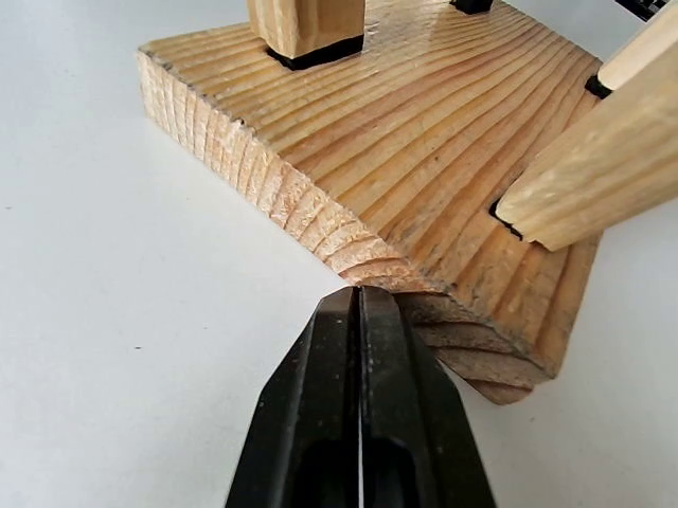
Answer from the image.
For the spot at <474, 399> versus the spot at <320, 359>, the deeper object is the spot at <474, 399>.
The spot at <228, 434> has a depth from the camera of 0.081 metres.
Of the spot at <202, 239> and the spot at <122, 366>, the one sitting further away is the spot at <202, 239>.
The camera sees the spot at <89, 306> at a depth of 0.089 metres.
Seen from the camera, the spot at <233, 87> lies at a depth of 0.110 metres.
